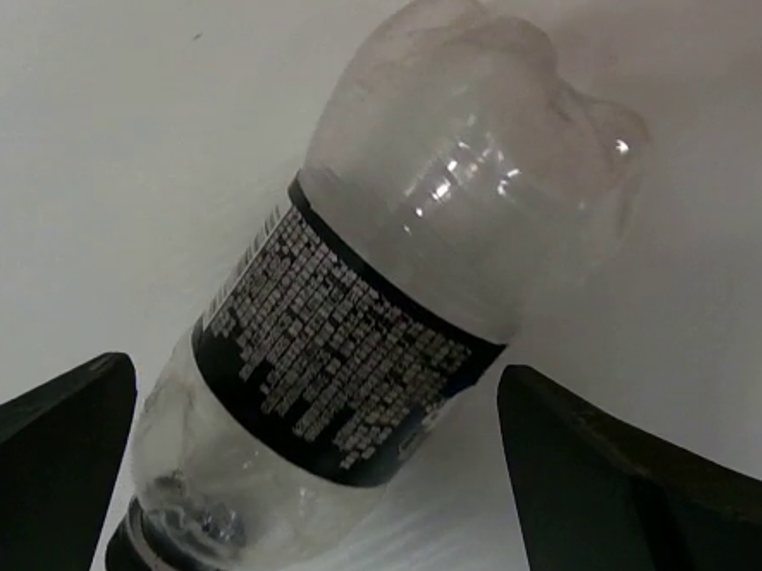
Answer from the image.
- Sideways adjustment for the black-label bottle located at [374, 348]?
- right: 12 mm
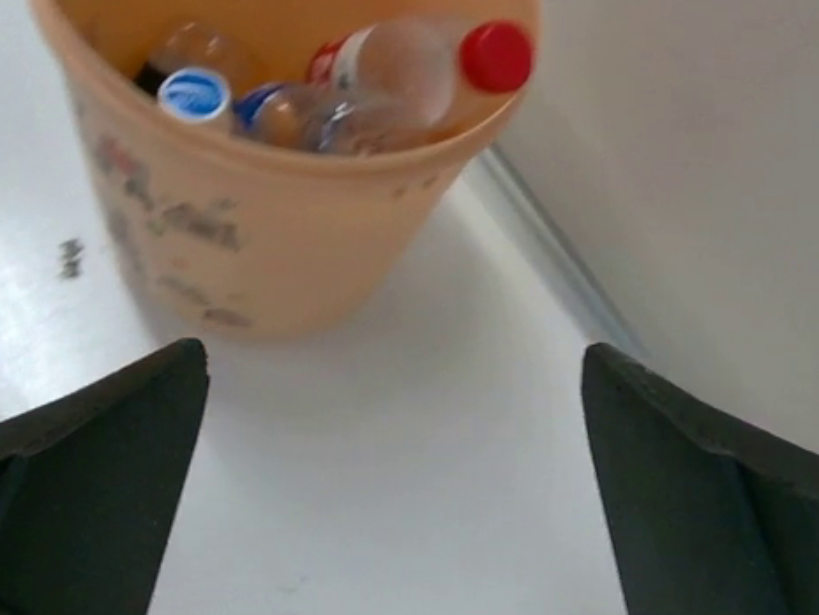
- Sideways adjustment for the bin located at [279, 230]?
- left: 58 mm
